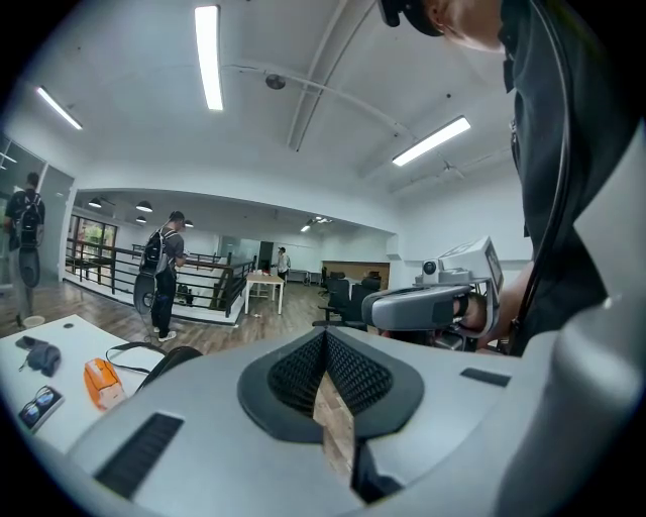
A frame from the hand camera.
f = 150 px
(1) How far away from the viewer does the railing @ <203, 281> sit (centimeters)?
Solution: approximately 287.2 centimeters
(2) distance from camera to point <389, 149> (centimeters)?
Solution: approximately 228.6 centimeters
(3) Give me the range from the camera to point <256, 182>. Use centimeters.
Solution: approximately 240.1 centimeters
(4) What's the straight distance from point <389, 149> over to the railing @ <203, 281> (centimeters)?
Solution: approximately 460.4 centimeters
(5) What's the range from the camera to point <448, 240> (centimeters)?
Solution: approximately 240.9 centimeters
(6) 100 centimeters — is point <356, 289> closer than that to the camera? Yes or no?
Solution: no
